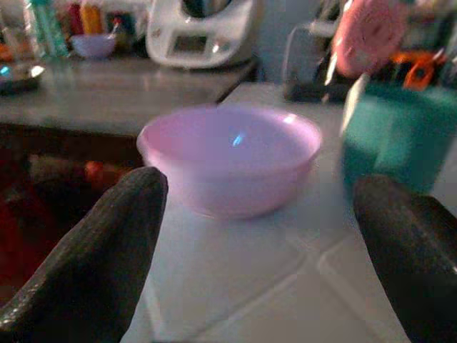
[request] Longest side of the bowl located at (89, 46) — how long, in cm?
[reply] about 12.5 cm
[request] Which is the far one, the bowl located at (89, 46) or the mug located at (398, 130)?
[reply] the bowl
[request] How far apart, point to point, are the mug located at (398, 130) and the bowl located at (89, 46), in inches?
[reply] about 37.3 in
